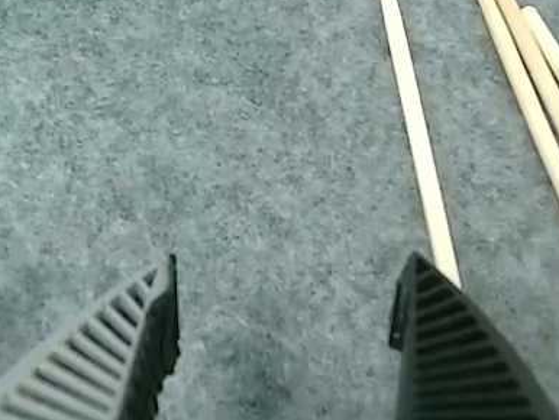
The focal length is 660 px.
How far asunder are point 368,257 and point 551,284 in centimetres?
4.9

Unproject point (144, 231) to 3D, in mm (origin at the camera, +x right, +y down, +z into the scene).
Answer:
(-34, 5, 163)

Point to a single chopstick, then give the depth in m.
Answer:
[413, 119], 0.191 m

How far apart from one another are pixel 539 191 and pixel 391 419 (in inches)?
3.14

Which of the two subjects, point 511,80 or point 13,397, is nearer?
point 13,397

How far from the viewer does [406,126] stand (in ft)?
0.627

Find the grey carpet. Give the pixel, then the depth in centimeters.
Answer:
[6,32], 17.7 centimeters

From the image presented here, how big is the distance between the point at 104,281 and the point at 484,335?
0.294ft

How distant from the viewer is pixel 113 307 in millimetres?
111

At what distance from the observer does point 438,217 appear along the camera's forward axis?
0.588 feet

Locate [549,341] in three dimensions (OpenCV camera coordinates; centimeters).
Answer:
(6.8, 3.3, 17.3)

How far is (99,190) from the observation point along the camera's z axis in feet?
0.541

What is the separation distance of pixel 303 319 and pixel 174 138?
5.8 centimetres

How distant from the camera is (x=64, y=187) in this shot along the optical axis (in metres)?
0.164

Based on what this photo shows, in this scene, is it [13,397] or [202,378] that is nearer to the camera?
[13,397]

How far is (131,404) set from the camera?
0.316ft

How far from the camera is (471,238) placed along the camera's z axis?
0.597ft

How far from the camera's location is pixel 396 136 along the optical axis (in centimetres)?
18.9
